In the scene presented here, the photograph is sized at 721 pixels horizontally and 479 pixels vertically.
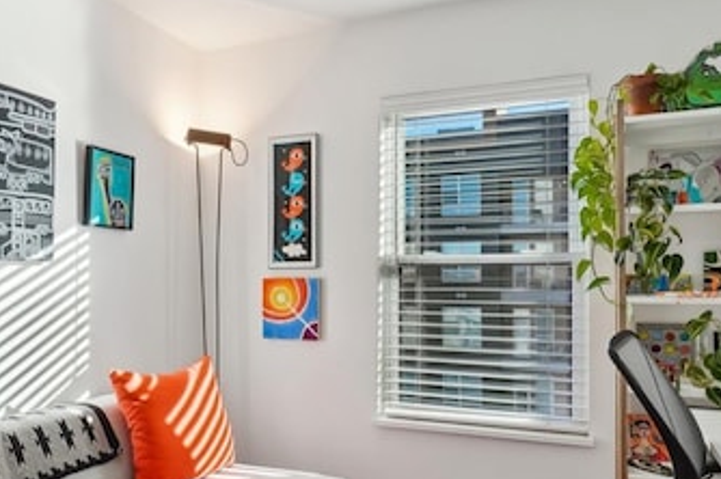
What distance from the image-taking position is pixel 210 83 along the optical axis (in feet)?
11.0

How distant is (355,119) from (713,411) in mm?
1997

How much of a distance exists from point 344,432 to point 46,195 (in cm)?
177

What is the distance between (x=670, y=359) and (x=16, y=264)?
2610 millimetres

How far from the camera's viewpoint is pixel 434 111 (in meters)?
2.91

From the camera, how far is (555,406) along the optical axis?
2.66 m

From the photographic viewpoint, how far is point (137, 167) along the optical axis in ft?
9.40

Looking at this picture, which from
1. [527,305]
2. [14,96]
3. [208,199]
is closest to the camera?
[14,96]

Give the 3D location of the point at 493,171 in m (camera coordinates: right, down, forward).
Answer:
(0.62, -0.31, 2.84)

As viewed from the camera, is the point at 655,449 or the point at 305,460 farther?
the point at 305,460

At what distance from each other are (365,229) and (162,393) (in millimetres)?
1284

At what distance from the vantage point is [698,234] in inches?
96.1

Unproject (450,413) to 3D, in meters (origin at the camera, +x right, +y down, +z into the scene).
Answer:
(0.43, 0.86, 2.82)

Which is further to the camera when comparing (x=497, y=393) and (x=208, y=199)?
(x=208, y=199)

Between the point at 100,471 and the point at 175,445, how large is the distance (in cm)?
27

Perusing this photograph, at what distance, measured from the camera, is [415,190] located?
297 centimetres

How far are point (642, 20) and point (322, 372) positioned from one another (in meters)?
2.16

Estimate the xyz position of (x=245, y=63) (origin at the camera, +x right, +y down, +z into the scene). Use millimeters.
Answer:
(-646, -957, 3274)

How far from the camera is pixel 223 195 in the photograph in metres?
3.25

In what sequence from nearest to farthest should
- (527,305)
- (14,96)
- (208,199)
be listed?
(14,96)
(527,305)
(208,199)

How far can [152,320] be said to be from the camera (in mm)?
2895

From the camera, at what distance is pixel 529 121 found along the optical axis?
9.12 feet
